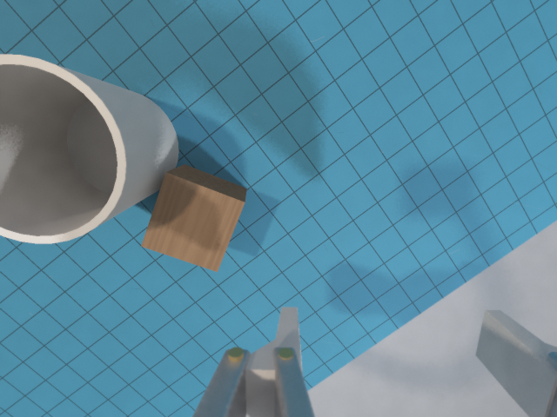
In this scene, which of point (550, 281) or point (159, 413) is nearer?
point (159, 413)

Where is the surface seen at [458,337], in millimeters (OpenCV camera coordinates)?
(572, 411, 978)

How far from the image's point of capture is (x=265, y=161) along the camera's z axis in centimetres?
19.3

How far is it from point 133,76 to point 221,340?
181 millimetres

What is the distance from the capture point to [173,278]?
20.7cm

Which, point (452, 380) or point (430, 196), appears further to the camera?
point (452, 380)

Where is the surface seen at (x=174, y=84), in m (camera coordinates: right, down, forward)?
(-0.060, -0.072, 0.178)

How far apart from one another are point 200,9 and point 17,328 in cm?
23.6

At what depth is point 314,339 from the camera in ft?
0.74

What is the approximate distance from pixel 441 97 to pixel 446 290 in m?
0.14

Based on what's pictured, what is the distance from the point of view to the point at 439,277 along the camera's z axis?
22.2 cm

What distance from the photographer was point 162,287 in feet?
0.68

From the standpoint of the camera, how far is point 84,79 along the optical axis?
0.11m

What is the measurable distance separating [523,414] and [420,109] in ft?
4.63

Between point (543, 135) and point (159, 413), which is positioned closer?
point (543, 135)

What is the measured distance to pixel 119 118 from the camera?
0.366 feet

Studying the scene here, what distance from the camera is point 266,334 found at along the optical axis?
0.729 feet
